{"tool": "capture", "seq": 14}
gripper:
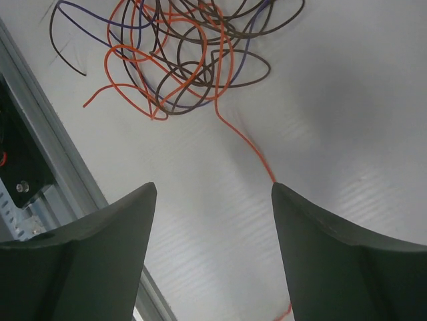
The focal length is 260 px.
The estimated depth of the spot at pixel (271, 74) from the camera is 20 cm.
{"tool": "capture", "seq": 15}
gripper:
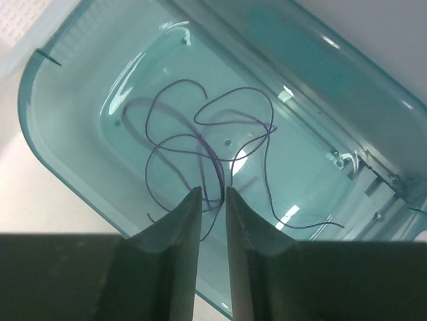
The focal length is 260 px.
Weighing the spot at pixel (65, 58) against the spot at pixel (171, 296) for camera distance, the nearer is the spot at pixel (171, 296).
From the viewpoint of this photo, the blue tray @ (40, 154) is 23 cm away.
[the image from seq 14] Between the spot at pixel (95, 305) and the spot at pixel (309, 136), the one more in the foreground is the spot at pixel (95, 305).
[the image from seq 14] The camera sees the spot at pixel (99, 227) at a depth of 8 cm.
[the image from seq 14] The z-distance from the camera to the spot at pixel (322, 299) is 8 cm.
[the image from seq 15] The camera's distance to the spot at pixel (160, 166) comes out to 32 cm.
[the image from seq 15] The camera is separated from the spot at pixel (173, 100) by 32 cm.
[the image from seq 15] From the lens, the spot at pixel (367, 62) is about 25 cm away.
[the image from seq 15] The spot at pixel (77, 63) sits 27 cm from the camera.
